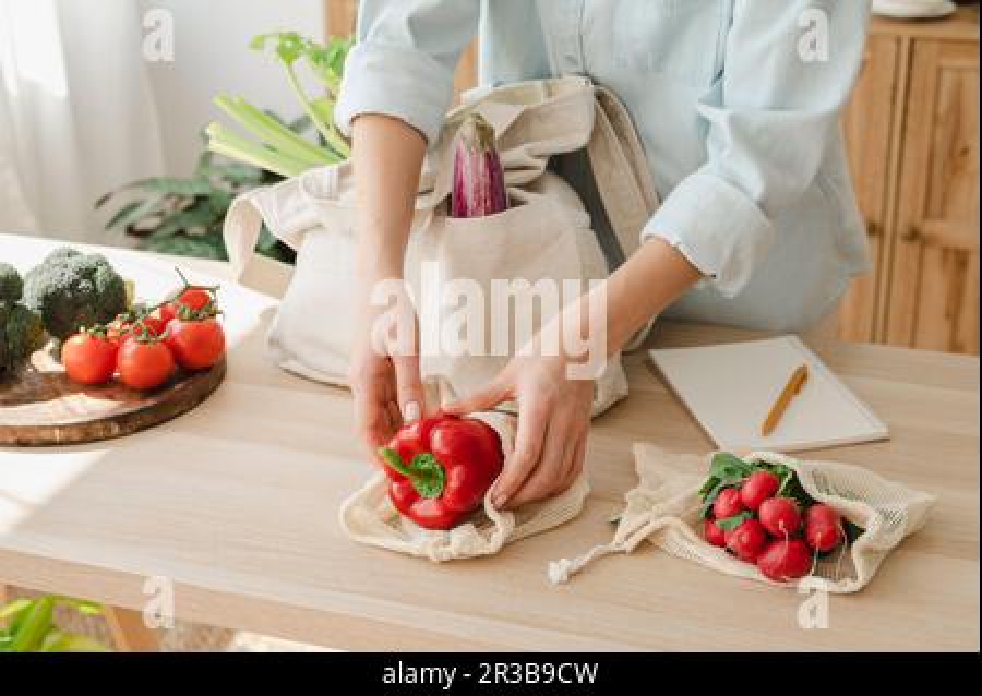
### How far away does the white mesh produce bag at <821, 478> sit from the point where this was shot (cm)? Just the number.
176.2

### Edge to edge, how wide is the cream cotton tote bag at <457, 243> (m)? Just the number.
0.379

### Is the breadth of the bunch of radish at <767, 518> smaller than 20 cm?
Yes

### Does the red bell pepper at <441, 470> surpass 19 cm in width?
No

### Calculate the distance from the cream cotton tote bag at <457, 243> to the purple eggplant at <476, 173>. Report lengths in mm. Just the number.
63

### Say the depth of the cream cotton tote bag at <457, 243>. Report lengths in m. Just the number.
1.887

